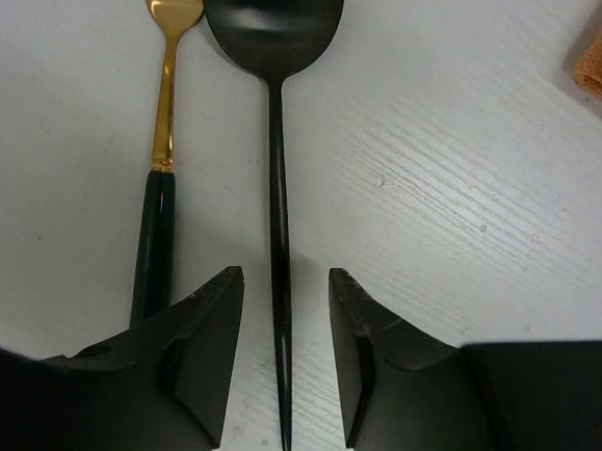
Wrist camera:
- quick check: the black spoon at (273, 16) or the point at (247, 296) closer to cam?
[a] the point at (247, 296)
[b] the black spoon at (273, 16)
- b
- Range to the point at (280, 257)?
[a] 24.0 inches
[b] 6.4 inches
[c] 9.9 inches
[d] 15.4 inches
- b
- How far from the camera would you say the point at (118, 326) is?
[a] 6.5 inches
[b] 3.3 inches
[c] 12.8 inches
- a
